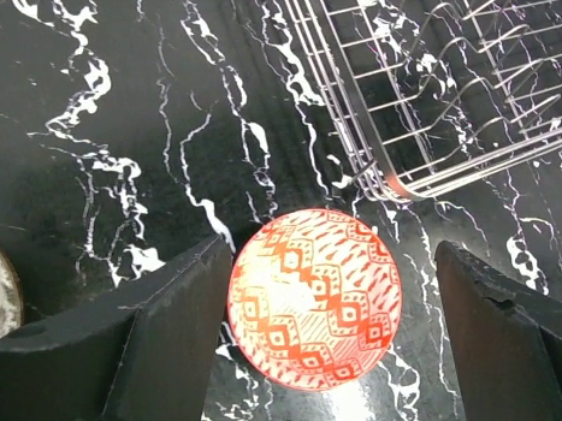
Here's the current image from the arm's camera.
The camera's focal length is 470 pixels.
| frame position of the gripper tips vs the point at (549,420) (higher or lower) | higher |
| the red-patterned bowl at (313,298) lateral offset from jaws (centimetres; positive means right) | -1.6 |
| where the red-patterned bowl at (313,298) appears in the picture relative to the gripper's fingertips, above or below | below |
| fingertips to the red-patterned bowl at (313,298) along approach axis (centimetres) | 5.8 |
